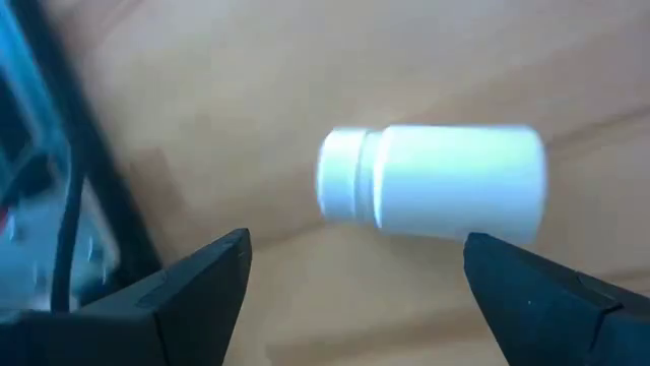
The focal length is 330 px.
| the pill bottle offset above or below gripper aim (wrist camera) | Up 2 centimeters. |
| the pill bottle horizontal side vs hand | Right. |
